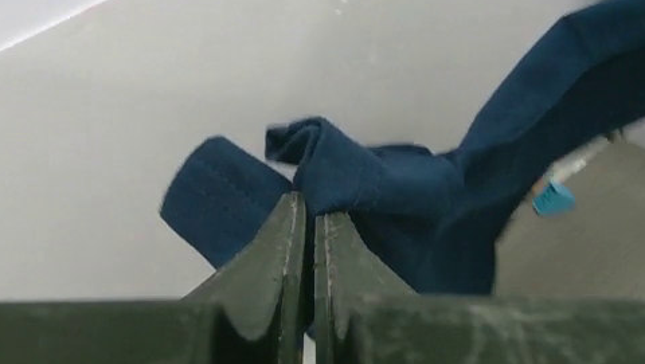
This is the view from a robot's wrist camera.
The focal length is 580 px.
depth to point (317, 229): 12 cm
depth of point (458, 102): 83 cm
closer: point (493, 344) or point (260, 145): point (493, 344)
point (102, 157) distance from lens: 60 cm
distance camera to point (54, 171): 58 cm
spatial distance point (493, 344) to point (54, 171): 61 cm
